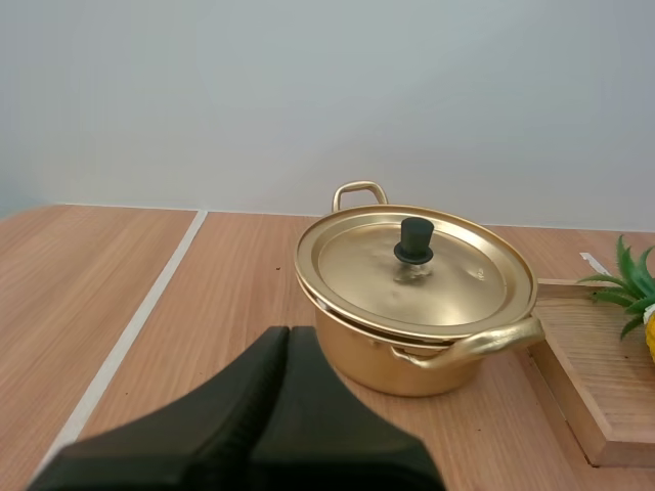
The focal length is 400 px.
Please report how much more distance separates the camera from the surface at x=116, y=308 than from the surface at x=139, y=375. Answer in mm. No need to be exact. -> 59 mm
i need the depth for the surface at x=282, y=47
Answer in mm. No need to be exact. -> 400 mm
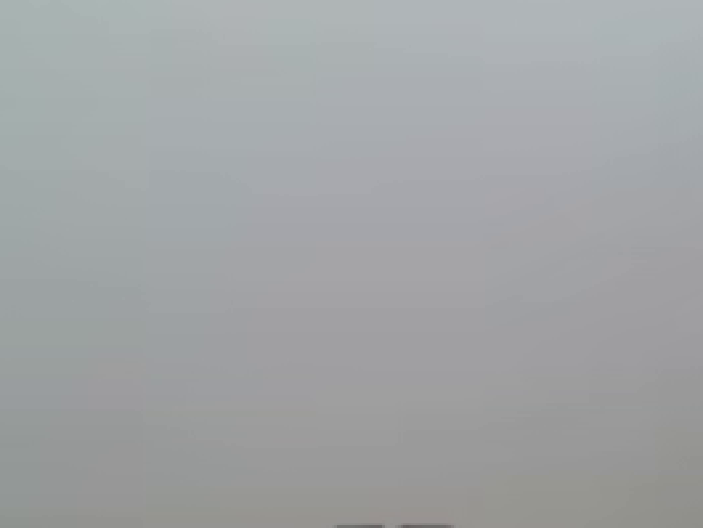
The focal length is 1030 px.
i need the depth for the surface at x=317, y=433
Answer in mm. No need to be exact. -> 567 mm
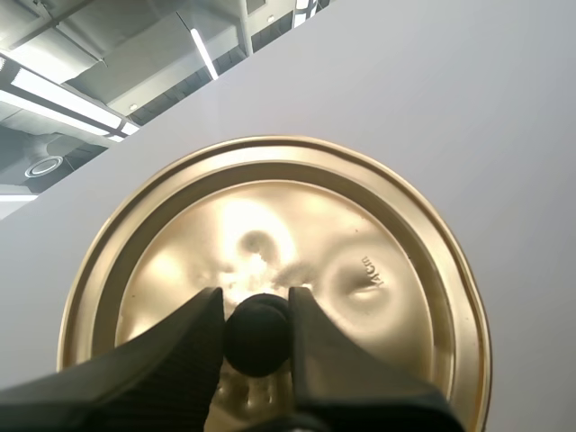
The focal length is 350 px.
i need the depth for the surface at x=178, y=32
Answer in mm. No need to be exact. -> 1531 mm
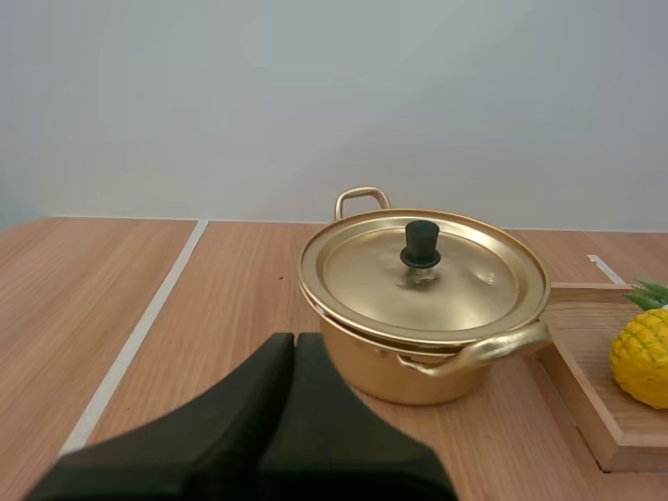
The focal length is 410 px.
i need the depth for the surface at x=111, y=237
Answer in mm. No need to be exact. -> 457 mm
